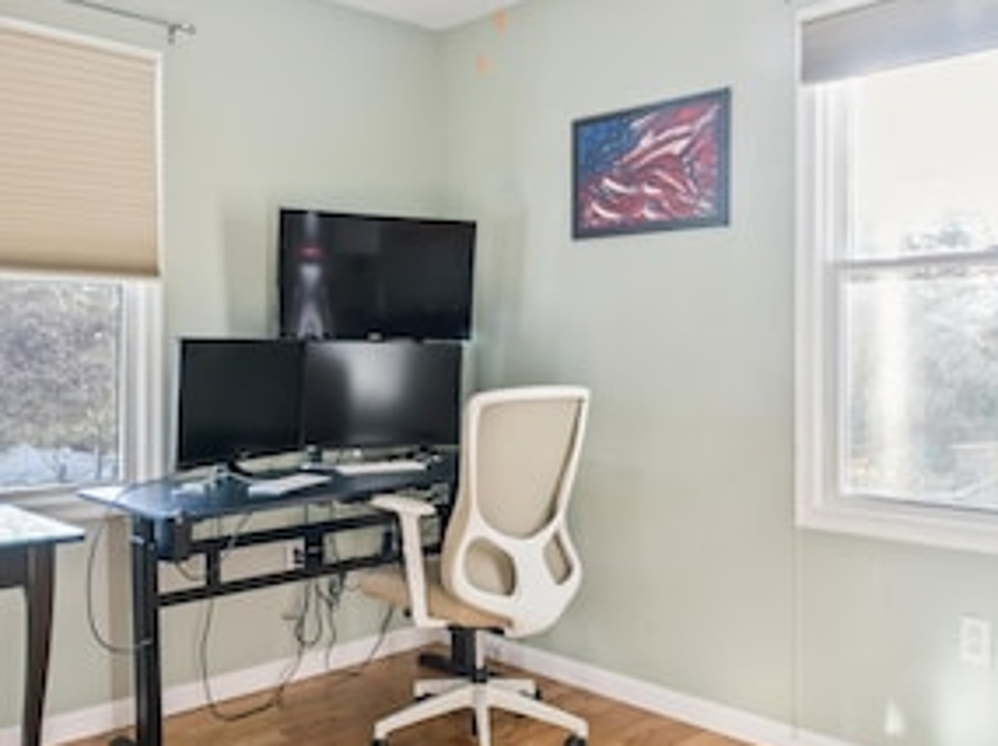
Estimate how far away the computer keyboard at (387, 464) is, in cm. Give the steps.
Endpoints: (329, 468), (432, 464)
Actual size: about 36.7 cm
Size in pixels = sqrt((432 - 329)^2 + (468 - 464)^2) = 103 px
Focal length: about 990 px
Distance = focal length * actual size / size in pixels = 990 * 36.7 / 103 = 352.7 cm
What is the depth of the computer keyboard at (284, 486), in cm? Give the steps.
Endpoints: (247, 491), (330, 478)
Actual size: about 27.0 cm
Size in pixels = sqrt((330 - 247)^2 + (491 - 478)^2) = 84 px
Distance = focal length * actual size / size in pixels = 990 * 27.0 / 84 = 318.2 cm
